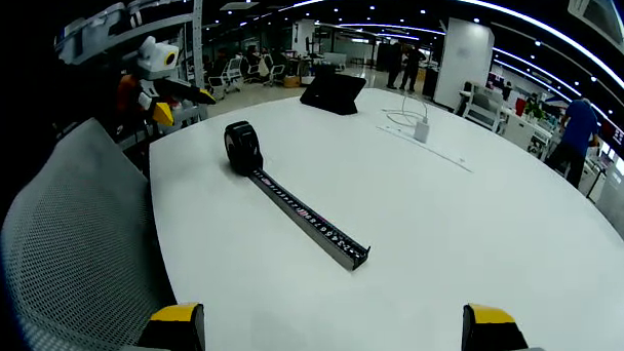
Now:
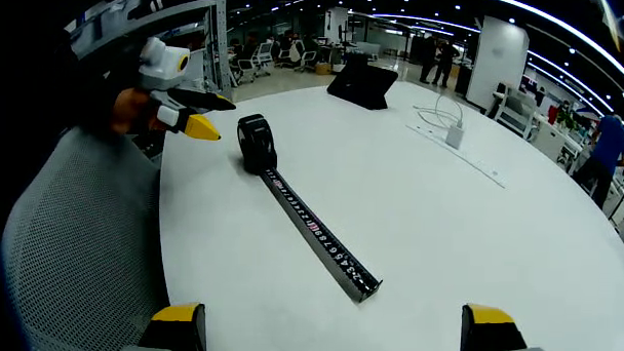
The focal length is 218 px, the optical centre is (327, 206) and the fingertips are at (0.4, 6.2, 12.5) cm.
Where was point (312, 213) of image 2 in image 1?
[300, 202]
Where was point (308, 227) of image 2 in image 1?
[298, 214]
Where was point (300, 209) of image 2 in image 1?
[289, 200]
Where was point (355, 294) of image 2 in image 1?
[348, 263]
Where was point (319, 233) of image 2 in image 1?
[309, 217]
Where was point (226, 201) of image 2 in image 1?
[217, 200]
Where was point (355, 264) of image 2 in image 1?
[344, 238]
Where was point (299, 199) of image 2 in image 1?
[287, 192]
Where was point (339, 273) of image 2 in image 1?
[330, 248]
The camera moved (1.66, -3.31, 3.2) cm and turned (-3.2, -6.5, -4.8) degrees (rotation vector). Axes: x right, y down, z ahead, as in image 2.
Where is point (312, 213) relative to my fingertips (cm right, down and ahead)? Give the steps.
Match in image 1: (300, 202)
Lens distortion: small
With the camera's turn undone = (300, 202) rotated by (3.2, 6.5, 4.8) degrees = (326, 189)
Shift in y = 189 - 213 = -24 px
Pixels from centre = 189 - 206 = -17 px
Depth = (focal length × move down - pixels from centre × move ahead) / shift = (218 × (-3.31) - (-17) × 3.2) / (-24) = (-721.58 - (-54.4)) / (-24) = -667.18 / (-24) = 27.8 cm
Right of the camera = (x - centre x) × depth / focal length = (312 - 327) × 27.8 / 218 = -1.9 cm
Down from the camera = (y - centre y) × depth / focal length = (213 - 206) × 27.8 / 218 = 0.9 cm
From the fingertips = (right, down, depth) - fingertips = (-1.9, 0.9, 27.8) - (0.4, 6.2, 12.5) = (-2.3, -5.3, 15.3) cm
If I closed now, would that point be between the fingertips? no
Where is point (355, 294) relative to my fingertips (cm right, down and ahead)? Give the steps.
Match in image 1: (348, 263)
Lens distortion: too large to triangulate
Estimated depth ≈ 19.7 cm
Right of the camera ≈ 2.8 cm
Down from the camera ≈ 8.6 cm
From the fingertips = (right, down, depth) - fingertips = (2.8, 8.6, 19.7) - (0.4, 6.2, 12.5) = (2.4, 2.4, 7.2) cm
If I closed now, would that point be between the fingertips? no
